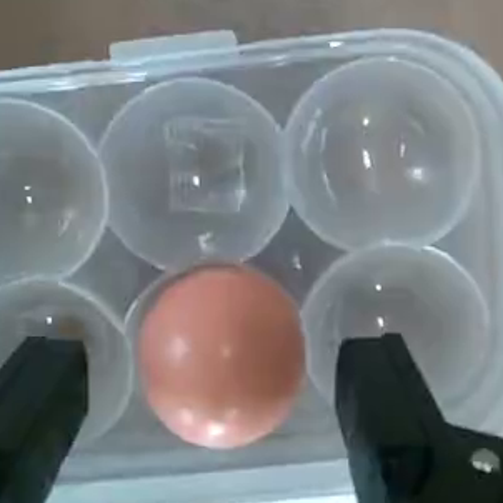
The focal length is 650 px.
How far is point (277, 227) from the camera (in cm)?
17.1
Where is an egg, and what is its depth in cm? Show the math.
Location: (220, 340)
Endpoints: (220, 267), (220, 447)
Span in pixels = 447 - 267 = 180 px
True span: about 4.2 cm
Distance from the camera = focal length * true span / span in pixels = 650 * 4.2 / 180 = 15.2 cm
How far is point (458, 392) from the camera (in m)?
0.170
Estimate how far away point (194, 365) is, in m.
0.149
